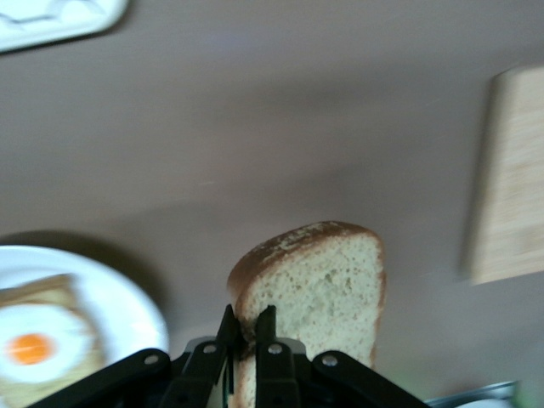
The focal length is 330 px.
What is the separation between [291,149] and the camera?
300 mm

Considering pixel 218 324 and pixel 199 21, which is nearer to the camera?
pixel 199 21

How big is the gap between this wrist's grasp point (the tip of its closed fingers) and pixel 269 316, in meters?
0.02

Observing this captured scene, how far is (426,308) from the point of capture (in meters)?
0.42

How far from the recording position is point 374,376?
101 mm

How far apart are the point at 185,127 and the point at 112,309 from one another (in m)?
0.20

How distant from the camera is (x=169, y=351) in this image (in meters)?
0.39

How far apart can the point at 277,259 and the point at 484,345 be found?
465 millimetres

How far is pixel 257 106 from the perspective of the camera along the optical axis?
10.99 inches

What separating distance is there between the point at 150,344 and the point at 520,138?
42.0 cm

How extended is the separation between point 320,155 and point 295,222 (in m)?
0.07

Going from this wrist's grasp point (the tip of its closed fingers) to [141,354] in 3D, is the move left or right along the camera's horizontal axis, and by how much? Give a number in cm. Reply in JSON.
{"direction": "left", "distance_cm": 3.4}

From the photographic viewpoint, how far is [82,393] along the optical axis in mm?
94

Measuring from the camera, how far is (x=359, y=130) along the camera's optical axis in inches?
11.85

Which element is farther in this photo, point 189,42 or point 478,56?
point 478,56

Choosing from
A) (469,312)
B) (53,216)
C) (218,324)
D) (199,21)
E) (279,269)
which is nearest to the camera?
(279,269)

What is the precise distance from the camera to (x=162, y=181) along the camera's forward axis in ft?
0.97

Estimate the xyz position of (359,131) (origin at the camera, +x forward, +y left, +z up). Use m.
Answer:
(0.302, -0.079, 0.068)

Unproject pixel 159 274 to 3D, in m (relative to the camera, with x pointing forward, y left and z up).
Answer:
(0.338, 0.118, -0.072)

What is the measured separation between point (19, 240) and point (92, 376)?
268 mm

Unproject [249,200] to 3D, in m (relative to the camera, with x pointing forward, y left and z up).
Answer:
(0.316, 0.024, 0.005)

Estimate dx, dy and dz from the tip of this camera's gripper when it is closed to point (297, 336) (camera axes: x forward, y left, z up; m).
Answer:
(0.010, -0.023, -0.010)

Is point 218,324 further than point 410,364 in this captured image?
No

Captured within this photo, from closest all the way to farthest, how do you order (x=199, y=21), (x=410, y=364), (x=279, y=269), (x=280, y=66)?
1. (x=279, y=269)
2. (x=199, y=21)
3. (x=280, y=66)
4. (x=410, y=364)

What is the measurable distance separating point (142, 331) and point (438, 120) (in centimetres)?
35.7

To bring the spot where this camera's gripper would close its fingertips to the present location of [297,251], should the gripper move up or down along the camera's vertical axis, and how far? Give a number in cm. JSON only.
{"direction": "up", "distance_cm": 3.8}

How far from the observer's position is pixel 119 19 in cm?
23.9
